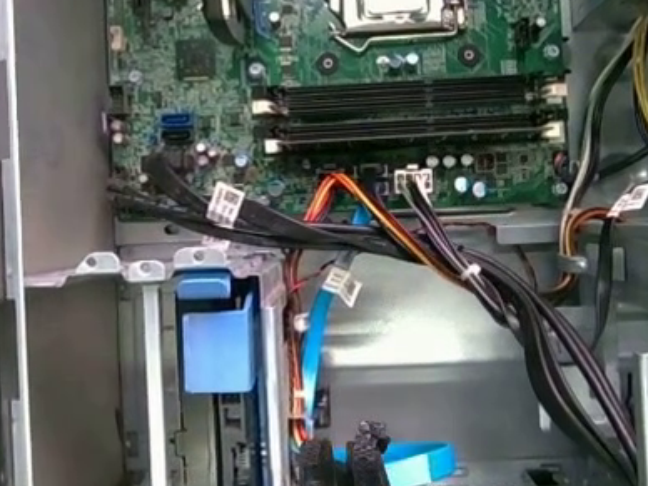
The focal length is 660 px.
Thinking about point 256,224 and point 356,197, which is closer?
point 256,224

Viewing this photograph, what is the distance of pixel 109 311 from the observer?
0.359 m

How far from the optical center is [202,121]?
35.2 centimetres

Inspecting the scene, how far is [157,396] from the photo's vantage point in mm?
220

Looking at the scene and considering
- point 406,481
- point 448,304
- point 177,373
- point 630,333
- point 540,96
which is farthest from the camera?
point 448,304

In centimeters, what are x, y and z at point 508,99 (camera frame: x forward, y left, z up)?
(34.1, -9.5, 7.4)

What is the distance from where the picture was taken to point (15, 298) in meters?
0.207

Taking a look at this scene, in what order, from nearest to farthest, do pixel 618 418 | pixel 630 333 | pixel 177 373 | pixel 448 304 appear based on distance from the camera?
pixel 177 373
pixel 618 418
pixel 630 333
pixel 448 304

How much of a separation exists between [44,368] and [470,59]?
0.841 ft

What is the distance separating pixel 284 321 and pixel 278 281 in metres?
0.028

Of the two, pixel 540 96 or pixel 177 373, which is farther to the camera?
pixel 540 96

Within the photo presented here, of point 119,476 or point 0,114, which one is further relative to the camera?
point 119,476

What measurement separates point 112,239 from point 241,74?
115 millimetres

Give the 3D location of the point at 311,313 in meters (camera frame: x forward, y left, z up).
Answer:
(0.318, 0.006, -0.033)

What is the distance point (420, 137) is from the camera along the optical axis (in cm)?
33.4

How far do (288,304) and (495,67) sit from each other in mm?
170

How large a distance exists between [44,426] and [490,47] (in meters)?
0.281

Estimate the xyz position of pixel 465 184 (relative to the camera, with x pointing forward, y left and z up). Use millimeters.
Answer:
(345, -73, 31)

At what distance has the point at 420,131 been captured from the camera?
1.107 ft

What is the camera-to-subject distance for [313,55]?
0.351 metres

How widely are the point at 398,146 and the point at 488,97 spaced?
53 mm

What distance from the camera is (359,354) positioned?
1.226 ft

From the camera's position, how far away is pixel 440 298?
0.373 metres
